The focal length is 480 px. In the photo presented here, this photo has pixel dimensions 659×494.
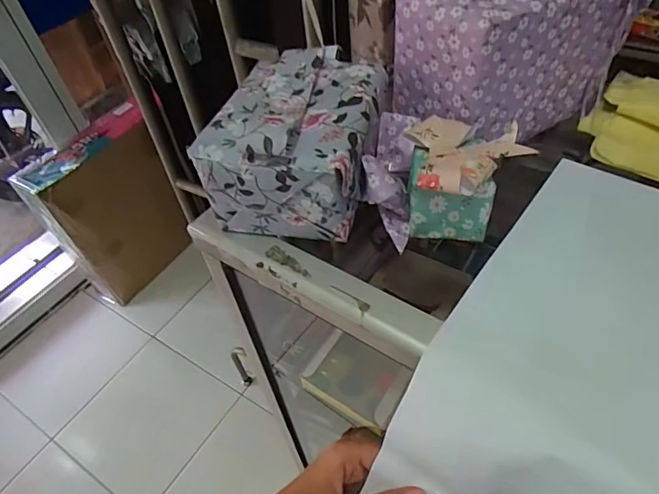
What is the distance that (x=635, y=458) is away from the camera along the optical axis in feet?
0.88

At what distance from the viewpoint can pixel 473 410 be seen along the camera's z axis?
298mm

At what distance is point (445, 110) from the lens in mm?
396

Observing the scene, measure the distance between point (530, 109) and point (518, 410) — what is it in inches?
10.15

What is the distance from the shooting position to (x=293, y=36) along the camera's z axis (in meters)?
0.51

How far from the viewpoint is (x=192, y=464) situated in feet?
4.19

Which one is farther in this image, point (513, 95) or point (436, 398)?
point (513, 95)

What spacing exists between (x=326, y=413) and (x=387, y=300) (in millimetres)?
367

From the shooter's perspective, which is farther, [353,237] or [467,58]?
[353,237]

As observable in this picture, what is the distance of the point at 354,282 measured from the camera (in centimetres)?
35.5

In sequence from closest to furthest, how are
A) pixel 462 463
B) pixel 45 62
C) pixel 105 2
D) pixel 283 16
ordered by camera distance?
pixel 462 463 < pixel 283 16 < pixel 105 2 < pixel 45 62

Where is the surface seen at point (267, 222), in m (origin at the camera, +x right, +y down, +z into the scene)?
(-0.049, -0.020, 0.382)

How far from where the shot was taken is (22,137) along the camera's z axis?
2.21 m

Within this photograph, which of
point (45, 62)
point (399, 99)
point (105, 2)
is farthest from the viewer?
point (45, 62)

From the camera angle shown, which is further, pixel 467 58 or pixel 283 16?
pixel 283 16

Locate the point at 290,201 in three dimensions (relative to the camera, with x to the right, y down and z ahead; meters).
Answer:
(-0.028, -0.034, 0.352)

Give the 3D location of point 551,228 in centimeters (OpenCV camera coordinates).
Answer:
(17.2, -1.5, 36.9)

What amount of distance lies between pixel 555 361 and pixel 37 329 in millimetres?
1726

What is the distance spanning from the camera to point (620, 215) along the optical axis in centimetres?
37.0

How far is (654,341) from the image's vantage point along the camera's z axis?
12.14 inches

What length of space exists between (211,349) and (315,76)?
1374 mm

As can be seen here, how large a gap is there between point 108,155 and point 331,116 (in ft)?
4.51

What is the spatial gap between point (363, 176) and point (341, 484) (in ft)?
0.72
